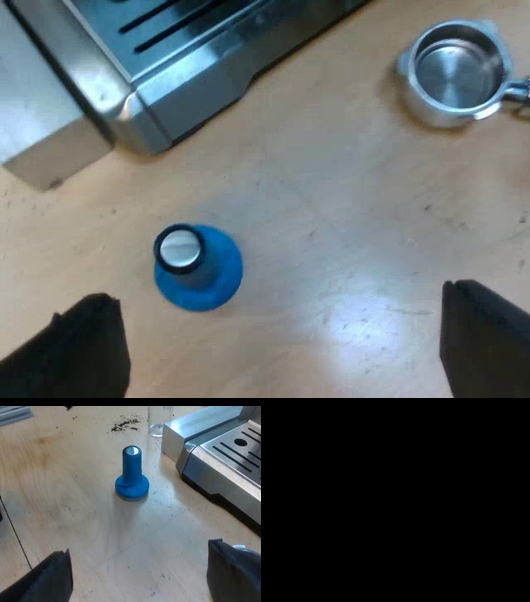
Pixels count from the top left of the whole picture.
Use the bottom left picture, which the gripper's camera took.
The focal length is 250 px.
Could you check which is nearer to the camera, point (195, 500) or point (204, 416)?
Point (195, 500).
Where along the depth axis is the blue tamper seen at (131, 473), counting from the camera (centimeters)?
33.5 cm.
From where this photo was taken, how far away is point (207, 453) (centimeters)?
34.2 cm.
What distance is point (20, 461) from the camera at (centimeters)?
41.6 cm.
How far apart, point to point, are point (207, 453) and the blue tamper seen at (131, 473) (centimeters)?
10.7 cm.
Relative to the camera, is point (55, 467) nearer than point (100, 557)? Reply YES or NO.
NO.
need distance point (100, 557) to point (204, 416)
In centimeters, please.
28.6 cm.
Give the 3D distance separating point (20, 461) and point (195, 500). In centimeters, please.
29.0 cm.
